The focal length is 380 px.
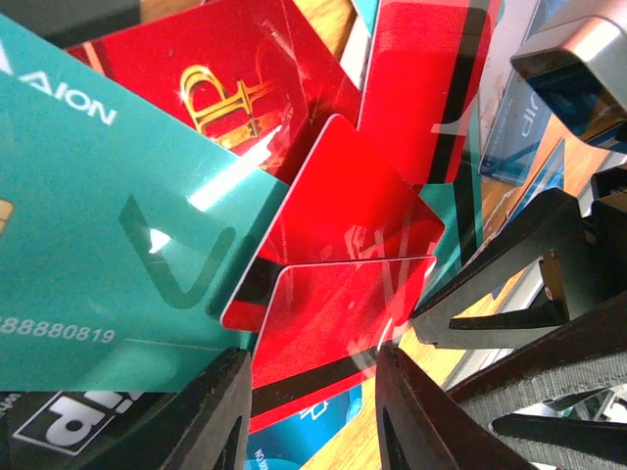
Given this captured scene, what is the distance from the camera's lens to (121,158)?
0.206 ft

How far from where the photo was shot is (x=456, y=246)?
164 mm

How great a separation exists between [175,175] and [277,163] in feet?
0.076

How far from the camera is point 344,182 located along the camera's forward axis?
99mm

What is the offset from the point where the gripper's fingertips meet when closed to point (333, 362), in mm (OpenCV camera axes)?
(7, 10, 32)

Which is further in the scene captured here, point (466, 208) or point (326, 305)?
point (466, 208)

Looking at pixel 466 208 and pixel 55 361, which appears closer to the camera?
pixel 55 361

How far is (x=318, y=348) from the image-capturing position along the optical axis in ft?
0.388

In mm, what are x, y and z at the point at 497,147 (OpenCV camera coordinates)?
(77, -35, 158)

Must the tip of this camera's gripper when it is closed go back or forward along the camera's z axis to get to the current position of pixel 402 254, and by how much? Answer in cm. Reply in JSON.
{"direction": "forward", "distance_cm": 3.8}

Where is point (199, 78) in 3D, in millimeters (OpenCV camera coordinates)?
(-20, -27, 67)

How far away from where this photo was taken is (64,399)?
0.072 metres

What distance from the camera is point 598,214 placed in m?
0.137

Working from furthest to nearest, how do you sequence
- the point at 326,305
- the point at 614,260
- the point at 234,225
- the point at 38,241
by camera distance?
the point at 614,260 → the point at 326,305 → the point at 234,225 → the point at 38,241

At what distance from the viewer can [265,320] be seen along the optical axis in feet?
0.319

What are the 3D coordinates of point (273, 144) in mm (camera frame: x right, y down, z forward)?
(-8, -19, 82)

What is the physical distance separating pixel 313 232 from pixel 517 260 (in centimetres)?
9.4

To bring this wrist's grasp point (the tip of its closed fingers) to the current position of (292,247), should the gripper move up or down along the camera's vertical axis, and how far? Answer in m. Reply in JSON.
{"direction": "up", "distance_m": 0.030}

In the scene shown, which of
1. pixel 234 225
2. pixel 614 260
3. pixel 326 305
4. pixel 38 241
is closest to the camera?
pixel 38 241

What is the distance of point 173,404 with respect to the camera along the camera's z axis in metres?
0.065

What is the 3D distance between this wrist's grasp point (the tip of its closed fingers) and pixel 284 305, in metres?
0.017

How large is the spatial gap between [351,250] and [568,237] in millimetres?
91

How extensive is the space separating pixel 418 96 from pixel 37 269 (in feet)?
0.329

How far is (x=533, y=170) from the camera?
0.644 feet

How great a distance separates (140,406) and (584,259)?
0.158 meters
